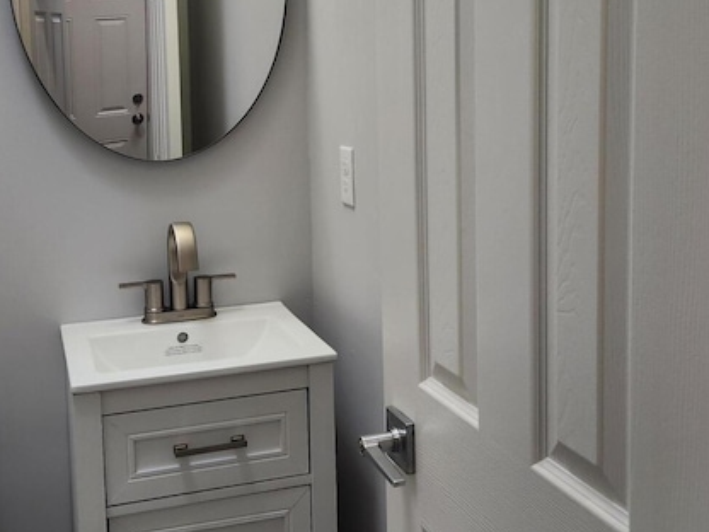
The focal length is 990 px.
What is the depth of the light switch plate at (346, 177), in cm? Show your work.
Endpoints: (346, 146), (347, 208)
Real size: about 12.1 cm
Apparent size = sqrt((347 - 346)^2 + (208 - 146)^2) = 62 px
Depth = focal length * real size / apparent size = 990 * 12.1 / 62 = 193.2 cm
